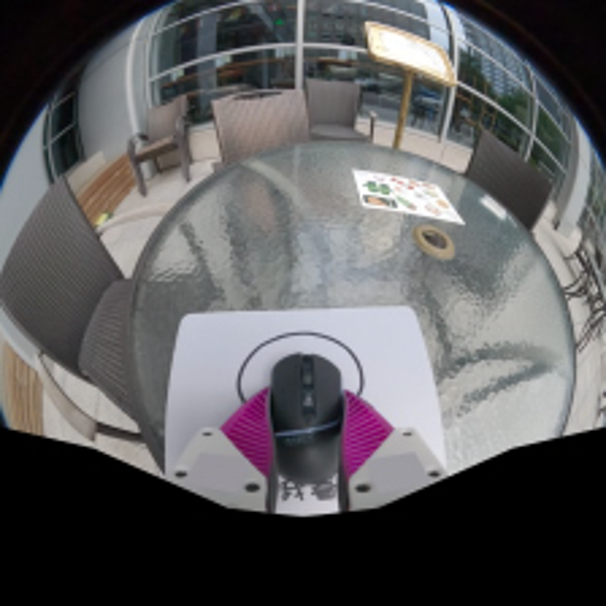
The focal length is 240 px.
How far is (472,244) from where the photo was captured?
0.33 metres

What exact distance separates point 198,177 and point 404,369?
251.1 cm

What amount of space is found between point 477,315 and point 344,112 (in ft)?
7.82

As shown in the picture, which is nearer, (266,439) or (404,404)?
(266,439)

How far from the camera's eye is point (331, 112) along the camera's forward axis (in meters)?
1.72

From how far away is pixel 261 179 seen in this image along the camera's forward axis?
0.42 meters

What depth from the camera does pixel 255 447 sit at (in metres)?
0.09

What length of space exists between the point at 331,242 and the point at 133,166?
2490 mm

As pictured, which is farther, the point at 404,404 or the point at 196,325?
the point at 196,325

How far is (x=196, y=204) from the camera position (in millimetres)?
382

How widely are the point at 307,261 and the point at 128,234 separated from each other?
2025mm

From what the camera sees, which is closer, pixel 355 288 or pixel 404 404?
pixel 404 404

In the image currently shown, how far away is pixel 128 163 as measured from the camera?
1.81m

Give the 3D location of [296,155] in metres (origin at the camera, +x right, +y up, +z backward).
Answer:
(-0.018, 0.357, -0.498)

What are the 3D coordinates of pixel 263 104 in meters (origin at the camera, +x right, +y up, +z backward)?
(-0.202, 1.003, -0.861)

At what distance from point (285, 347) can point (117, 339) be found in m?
0.69

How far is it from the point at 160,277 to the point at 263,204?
8.04 inches

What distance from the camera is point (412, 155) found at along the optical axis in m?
0.56

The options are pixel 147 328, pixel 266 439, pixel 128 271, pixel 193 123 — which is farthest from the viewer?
pixel 193 123

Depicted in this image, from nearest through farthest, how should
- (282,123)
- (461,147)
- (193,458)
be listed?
(193,458) → (282,123) → (461,147)

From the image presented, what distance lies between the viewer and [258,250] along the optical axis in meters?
0.31

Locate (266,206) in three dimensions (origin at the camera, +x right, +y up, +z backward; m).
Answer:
(-0.061, 0.157, -0.366)

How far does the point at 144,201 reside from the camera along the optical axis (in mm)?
1827
